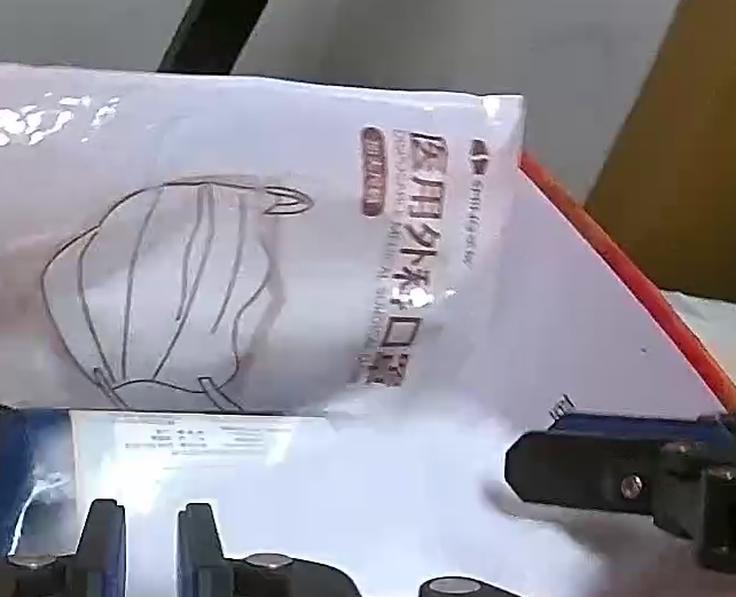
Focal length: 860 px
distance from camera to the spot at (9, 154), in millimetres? Approximately 230 millimetres
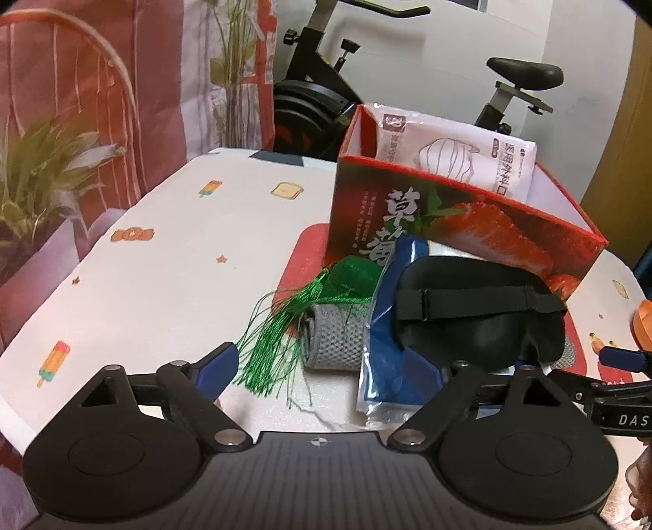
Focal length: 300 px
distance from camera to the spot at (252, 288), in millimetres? Approximately 297 millimetres
